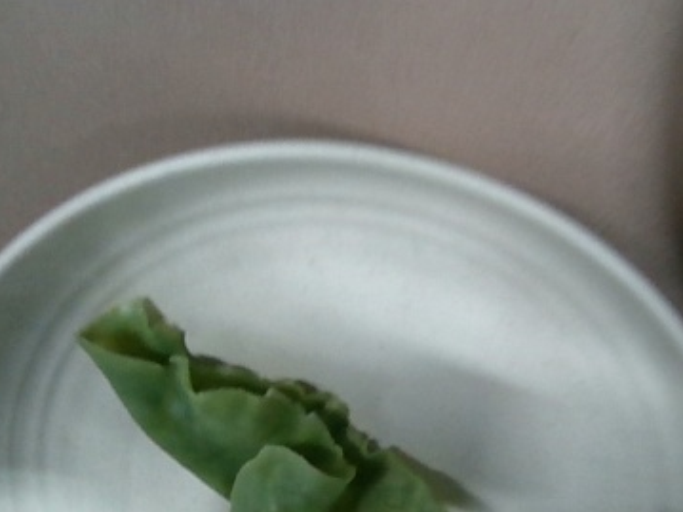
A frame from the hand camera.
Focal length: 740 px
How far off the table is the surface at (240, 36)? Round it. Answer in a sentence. Relative to the table, the height of the surface at (240, 36) is 0 inches.
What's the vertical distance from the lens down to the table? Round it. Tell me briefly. The camera is 7 inches above the table.
